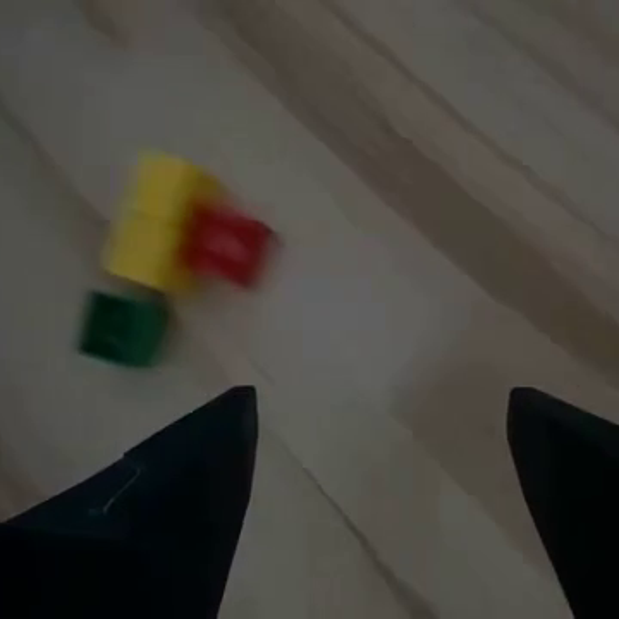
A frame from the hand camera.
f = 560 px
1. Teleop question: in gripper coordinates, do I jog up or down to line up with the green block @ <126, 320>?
For pointing at the green block @ <126, 320>, the required vertical shift in the gripper frame is down.
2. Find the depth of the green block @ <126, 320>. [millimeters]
Relative to the camera, the green block @ <126, 320> sits at a depth of 265 mm.
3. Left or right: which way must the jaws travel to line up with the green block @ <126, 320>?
To grasp the green block @ <126, 320>, the jaws have to slide left.
